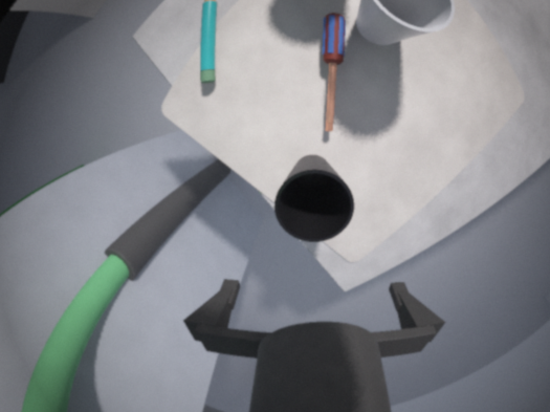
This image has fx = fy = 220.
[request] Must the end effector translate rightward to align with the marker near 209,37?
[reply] no
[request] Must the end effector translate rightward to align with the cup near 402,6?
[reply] yes
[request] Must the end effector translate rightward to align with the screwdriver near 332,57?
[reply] yes
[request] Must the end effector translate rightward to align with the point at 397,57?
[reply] yes
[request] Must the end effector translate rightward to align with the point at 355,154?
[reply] yes
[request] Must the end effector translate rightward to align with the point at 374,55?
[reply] yes
